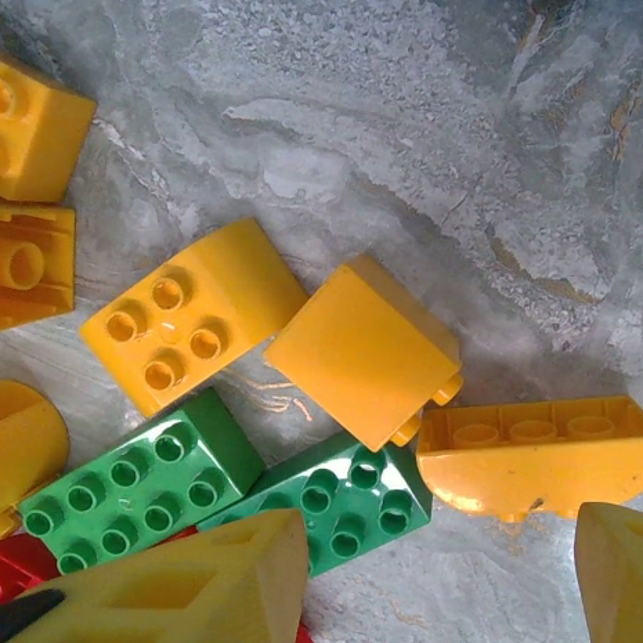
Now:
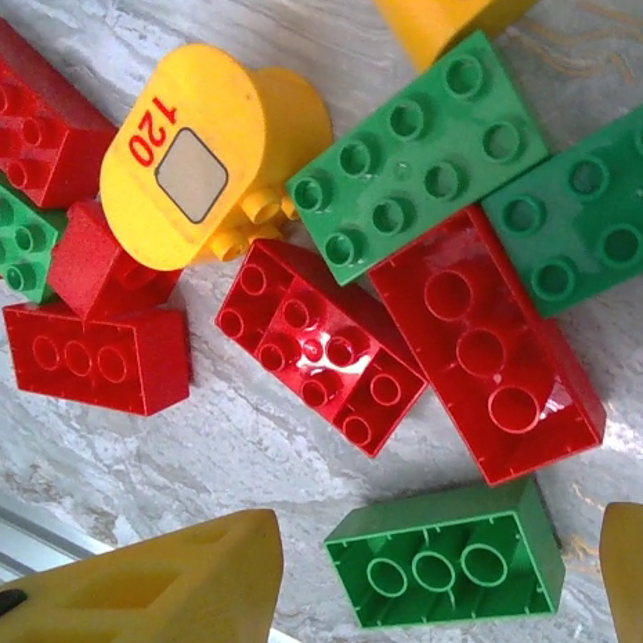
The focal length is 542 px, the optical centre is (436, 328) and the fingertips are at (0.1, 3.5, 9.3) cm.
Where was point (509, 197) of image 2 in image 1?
[216, 521]
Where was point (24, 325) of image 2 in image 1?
out of view
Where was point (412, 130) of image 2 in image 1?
[130, 482]
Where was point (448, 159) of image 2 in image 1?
[163, 500]
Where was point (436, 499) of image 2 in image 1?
out of view
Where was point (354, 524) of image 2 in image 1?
out of view
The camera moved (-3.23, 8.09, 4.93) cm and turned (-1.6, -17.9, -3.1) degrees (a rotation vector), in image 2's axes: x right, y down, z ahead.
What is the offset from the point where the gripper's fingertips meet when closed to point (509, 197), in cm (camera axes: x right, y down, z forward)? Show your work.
Same point in image 1: (216, 521)
Lens distortion: small
Without the rotation = (216, 521) rotated by (1.6, 17.9, 3.1) degrees = (389, 484)
Disparity in y = 484 - 197 = 287 px
Pixels from centre = 484 - 328 = 156 px
Depth = (focal length · move down - pixels from centre · move ahead) / disparity = (542 · 8.09 - 156 · 4.93) / 287 = (4384.78 - 769.08) / 287 = 3615.7 / 287 = 12.6 cm
Right of the camera = (x - centre x) · depth / focal length = (509 - 436) · 12.6 / 542 = 1.7 cm
Down from the camera = (y - centre y) · depth / focal length = (197 - 328) · 12.6 / 542 = -3.0 cm
From the fingertips = (right, down, depth) - fingertips = (1.7, -3.0, 12.6) - (0.1, 3.5, 9.3) = (1.6, -6.5, 3.3) cm
Between the fingers? no
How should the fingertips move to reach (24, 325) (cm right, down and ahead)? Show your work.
Same point in image 1: out of view, so can't triangulate
Estimated depth ≈ 19.1 cm
Right of the camera ≈ -14.7 cm
Down from the camera ≈ -0.1 cm
From the fingertips = (right, down, depth) - fingertips = (-14.7, -0.1, 19.1) - (0.1, 3.5, 9.3) = (-14.8, -3.6, 9.8) cm
Between the fingers? no
